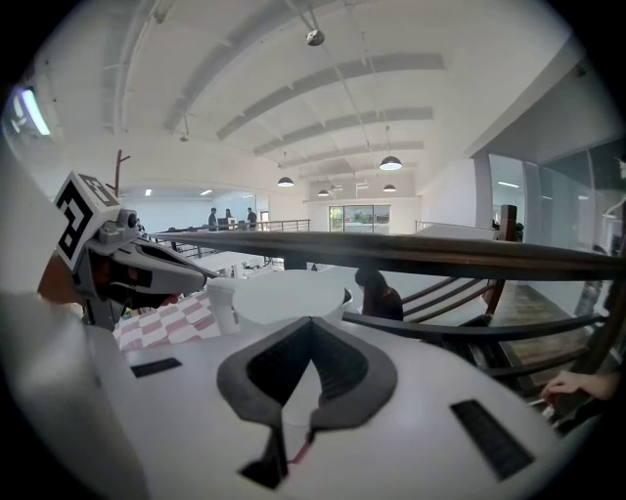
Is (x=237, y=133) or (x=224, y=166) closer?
(x=237, y=133)

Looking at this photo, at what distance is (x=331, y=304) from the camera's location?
14.6 centimetres

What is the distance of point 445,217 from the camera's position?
9.493 feet

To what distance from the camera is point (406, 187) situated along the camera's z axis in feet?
17.018

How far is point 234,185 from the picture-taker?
443.3 centimetres

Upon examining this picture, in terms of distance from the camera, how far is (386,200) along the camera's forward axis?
18.264 ft

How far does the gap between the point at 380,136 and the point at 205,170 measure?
5463 mm

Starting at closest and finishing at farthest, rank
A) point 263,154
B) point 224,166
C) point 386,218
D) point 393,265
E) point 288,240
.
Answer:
point 393,265
point 288,240
point 224,166
point 263,154
point 386,218

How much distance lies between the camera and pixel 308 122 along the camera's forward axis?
340.7cm

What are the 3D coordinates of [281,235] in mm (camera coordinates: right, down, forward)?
(-94, -28, 411)

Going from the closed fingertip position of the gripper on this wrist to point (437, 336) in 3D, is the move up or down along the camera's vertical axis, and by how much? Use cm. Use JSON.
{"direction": "down", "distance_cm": 16.9}

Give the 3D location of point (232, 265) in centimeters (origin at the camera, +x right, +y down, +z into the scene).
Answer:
(-274.3, 65.2, 453.9)

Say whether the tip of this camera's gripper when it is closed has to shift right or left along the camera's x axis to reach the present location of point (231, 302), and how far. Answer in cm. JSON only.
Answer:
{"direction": "left", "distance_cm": 10.8}

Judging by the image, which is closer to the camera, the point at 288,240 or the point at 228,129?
the point at 288,240

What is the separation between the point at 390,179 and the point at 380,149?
5.184ft

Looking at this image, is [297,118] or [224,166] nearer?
[297,118]

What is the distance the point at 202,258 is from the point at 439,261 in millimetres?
4983

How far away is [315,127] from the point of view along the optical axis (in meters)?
3.612

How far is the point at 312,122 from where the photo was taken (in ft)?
11.192

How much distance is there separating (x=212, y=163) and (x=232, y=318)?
5.408m

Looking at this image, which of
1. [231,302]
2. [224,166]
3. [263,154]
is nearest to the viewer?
[231,302]

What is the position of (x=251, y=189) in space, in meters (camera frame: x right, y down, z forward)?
(-2.287, -2.057, 4.978)

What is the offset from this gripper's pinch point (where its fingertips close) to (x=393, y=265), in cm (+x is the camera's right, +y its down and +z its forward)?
(17.2, -1.3, 17.6)

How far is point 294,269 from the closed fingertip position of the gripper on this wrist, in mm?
318

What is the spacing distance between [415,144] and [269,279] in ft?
19.168

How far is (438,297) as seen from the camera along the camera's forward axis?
4.644ft

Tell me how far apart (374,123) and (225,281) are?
455.2 centimetres
